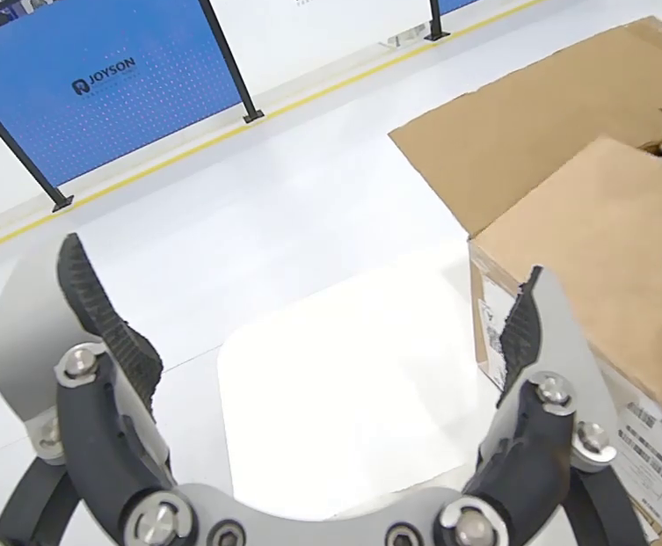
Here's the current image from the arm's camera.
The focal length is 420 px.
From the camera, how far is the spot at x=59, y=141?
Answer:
250.7 centimetres
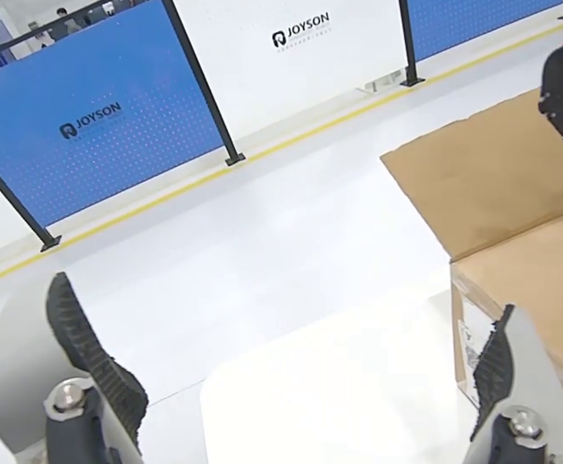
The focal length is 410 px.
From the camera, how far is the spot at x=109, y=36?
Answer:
249.5 centimetres
